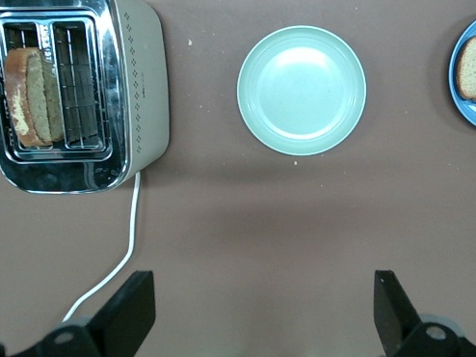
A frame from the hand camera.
How far are you from the blue plate located at (302, 79)? Measure from the fingertips. (Unit: cm) Leave out the unit.
44.9
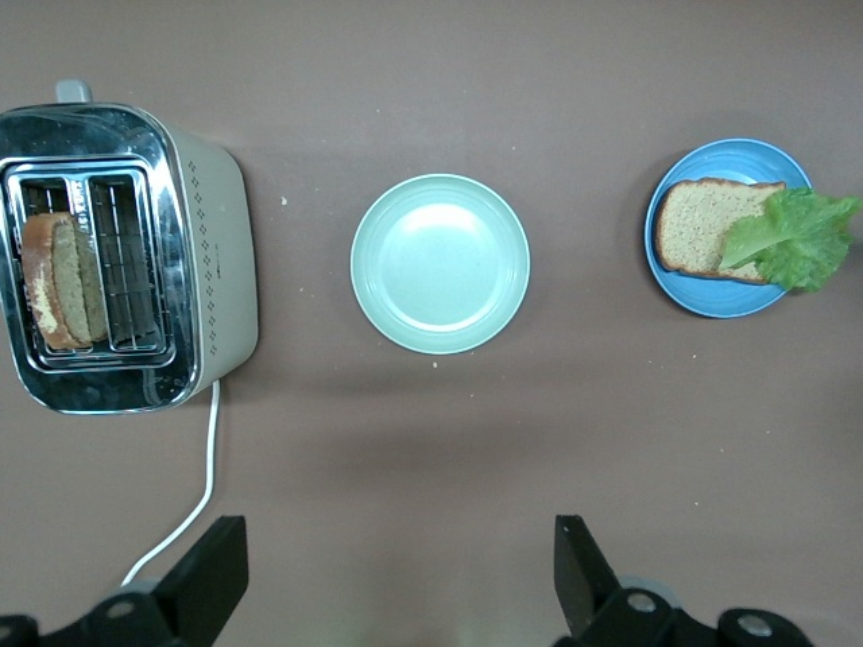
How far are you from the toaster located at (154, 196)? Measure from the fingertips. (Unit: cm) Leave out the unit.
35.9
